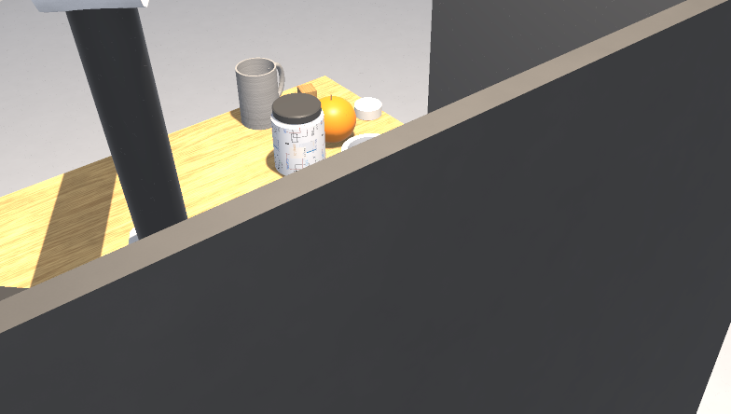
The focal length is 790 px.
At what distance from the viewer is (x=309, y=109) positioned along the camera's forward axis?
123.7 centimetres

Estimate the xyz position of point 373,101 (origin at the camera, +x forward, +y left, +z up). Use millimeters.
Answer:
(1452, -14, 193)

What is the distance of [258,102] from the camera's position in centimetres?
138.1

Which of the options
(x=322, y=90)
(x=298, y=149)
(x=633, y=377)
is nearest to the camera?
(x=633, y=377)

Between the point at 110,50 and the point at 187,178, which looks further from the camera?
the point at 187,178

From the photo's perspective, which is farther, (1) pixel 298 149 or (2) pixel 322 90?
(2) pixel 322 90

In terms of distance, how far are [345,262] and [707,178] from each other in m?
0.45

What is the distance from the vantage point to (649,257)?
29.82 inches

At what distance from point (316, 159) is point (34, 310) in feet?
3.08

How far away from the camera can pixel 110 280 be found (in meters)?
0.36

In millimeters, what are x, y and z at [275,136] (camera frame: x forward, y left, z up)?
(1258, 143, 112)

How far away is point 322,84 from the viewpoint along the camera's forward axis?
1.55m

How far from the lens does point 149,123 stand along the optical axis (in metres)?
0.75

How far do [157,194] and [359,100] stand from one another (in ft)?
2.29

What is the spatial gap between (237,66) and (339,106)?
0.20 metres

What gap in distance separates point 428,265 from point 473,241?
0.135 ft

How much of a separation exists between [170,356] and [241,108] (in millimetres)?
1033

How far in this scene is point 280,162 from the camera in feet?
4.20

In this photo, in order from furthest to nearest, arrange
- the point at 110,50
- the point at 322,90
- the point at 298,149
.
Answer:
the point at 322,90 → the point at 298,149 → the point at 110,50

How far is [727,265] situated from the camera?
36.14 inches

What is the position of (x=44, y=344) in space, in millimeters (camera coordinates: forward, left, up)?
(355, 144, -62)

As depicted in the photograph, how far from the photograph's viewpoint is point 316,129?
124.6cm

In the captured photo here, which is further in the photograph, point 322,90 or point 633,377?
point 322,90
